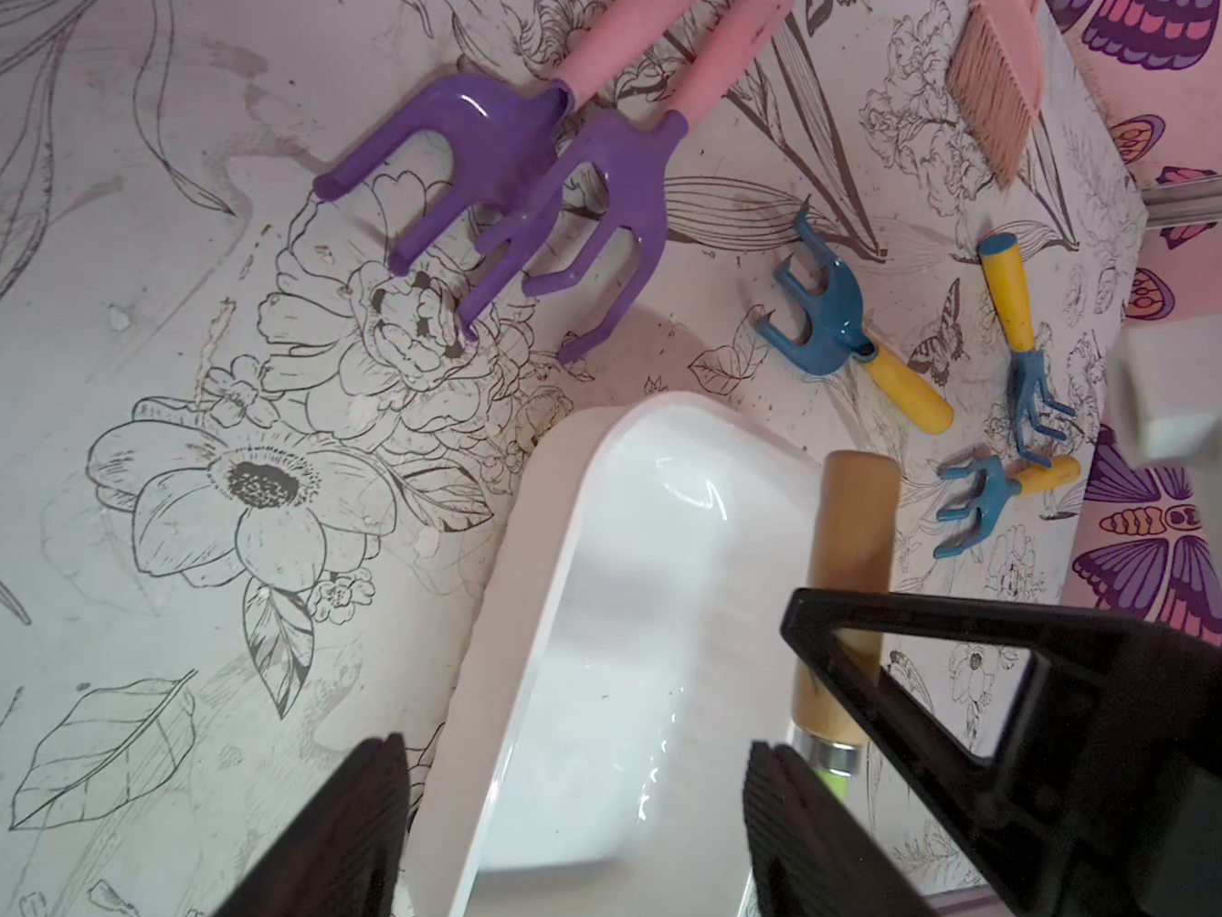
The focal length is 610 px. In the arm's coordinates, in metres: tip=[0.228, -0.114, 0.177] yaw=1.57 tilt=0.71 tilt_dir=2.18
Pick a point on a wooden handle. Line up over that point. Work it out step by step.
Wooden handle: pixel (862, 478)
Going straight down, the gripper lands at: (326, 537)
Offset right in the image: about 0.121 m
Offset up in the image: about 0.028 m
Image right, in the arm's axes = (cos(yaw), sin(yaw)) = (cos(1.57), sin(1.57)) = (0.001, 1.000)
Image up, in the arm's axes = (-sin(yaw), cos(yaw)) = (-1.000, 0.001)
Move = offset right * image right + offset up * image up = 0.121 * (0.001, 1.000) + 0.028 * (-1.000, 0.001) = (-0.028, 0.121) m
Target = tip + move = (0.228, -0.114) + (-0.028, 0.121) = (0.200, 0.007) m
Length of the move = sqrt((-0.028)^2 + 0.121^2) = 0.124 m
Already lined up (within 0.02 m)? 0.124 >= 0.02, so no
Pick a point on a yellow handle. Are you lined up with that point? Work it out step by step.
Yellow handle: pixel (905, 386)
Going straight down, the gripper lands at: (326, 537)
Offset right in the image: about 0.361 m
Offset up in the image: about 0.048 m
Image right, in the arm's axes = (cos(yaw), sin(yaw)) = (cos(1.57), sin(1.57)) = (0.001, 1.000)
Image up, in the arm's axes = (-sin(yaw), cos(yaw)) = (-1.000, 0.001)
Move = offset right * image right + offset up * image up = 0.361 * (0.001, 1.000) + 0.048 * (-1.000, 0.001) = (-0.048, 0.361) m
Target = tip + move = (0.228, -0.114) + (-0.048, 0.361) = (0.180, 0.247) m
Length of the move = sqrt((-0.048)^2 + 0.361^2) = 0.364 m
Lined up (within 0.02 m)? 0.364 >= 0.02, so no
